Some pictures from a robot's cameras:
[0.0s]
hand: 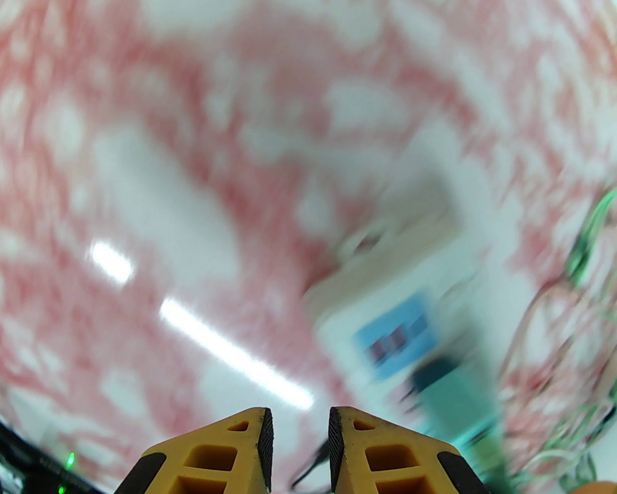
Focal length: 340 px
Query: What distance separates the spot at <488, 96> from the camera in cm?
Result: 14.8cm.
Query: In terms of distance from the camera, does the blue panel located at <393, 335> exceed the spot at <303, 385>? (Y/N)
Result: N.
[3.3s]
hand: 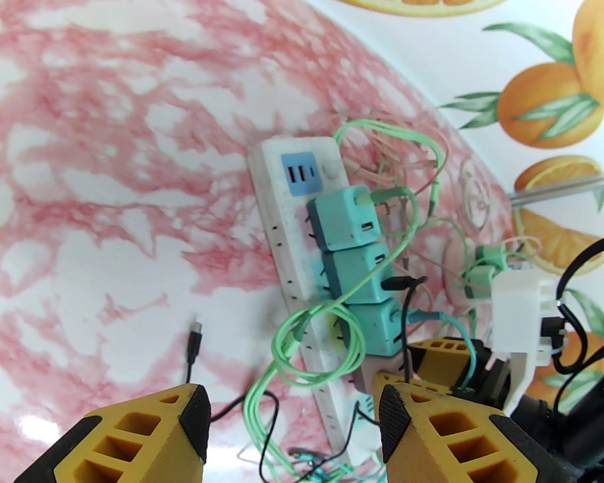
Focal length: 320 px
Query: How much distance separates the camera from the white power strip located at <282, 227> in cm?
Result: 23.0cm.
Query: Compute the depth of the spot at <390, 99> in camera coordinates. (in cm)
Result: 39.3cm.
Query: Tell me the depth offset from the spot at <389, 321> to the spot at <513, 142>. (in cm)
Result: 32.5cm.
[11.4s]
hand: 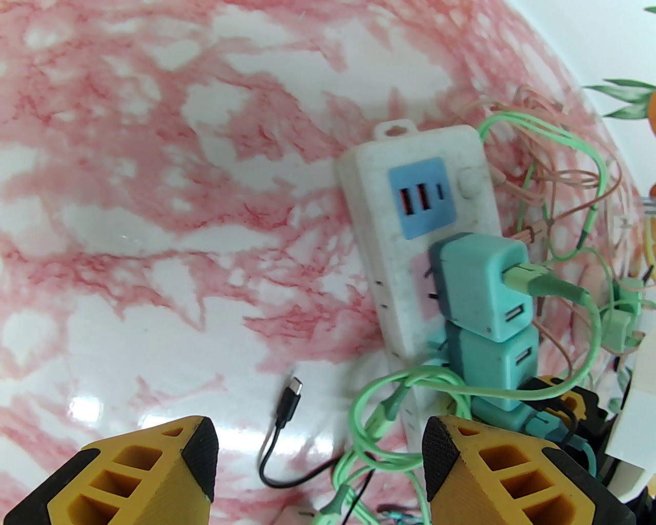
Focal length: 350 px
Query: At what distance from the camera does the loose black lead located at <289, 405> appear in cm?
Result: 17.1cm.
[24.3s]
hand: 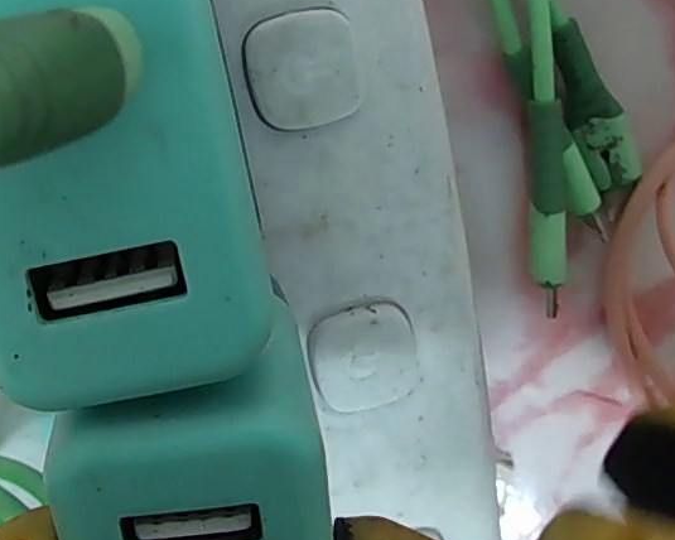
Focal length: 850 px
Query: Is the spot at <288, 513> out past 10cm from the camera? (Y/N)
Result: N.
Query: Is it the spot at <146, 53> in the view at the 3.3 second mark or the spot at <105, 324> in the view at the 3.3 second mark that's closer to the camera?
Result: The spot at <105, 324> in the view at the 3.3 second mark.
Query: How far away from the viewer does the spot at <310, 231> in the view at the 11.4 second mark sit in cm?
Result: 17.1cm.
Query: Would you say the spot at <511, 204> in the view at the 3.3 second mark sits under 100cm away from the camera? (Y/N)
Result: Y.
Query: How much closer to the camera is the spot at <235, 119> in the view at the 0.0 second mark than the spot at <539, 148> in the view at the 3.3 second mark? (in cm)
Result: 39.4cm.
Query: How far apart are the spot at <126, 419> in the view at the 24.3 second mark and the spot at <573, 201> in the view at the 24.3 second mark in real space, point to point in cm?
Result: 9.8cm.
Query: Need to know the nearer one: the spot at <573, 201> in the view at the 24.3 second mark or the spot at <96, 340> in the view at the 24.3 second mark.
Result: The spot at <96, 340> in the view at the 24.3 second mark.
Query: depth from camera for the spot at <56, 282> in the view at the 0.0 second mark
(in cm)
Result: 12.7cm.
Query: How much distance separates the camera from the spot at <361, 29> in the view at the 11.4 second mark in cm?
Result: 17.1cm.
